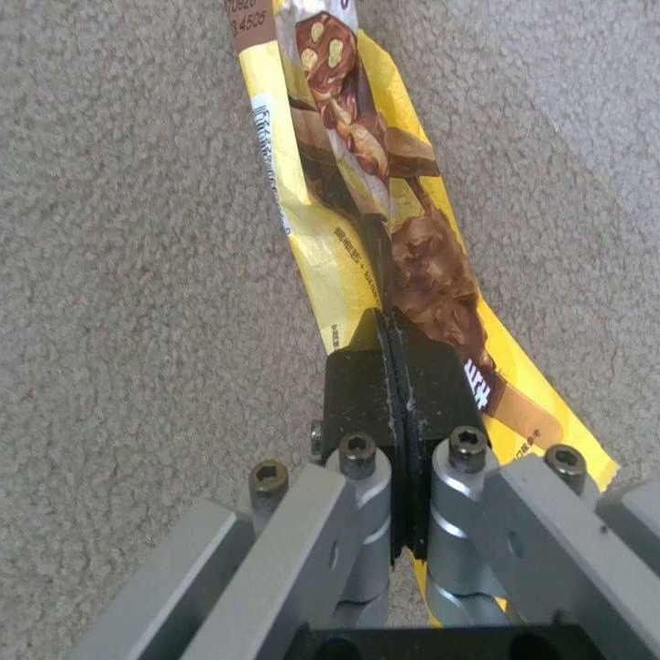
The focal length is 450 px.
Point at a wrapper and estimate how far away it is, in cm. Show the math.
Position in the image: (366, 214)
Opposite edges: (311, 302), (455, 222)
Size in pixels = √((455 - 311)² + (302 - 222)²) = 165 px
Real size ≈ 4.9 cm
Depth = focal length × real size / size in pixels = 450 × 4.9 / 165 = 13.4 cm
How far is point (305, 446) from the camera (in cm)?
13.9
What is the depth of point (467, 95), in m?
0.148
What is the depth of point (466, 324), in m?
0.136
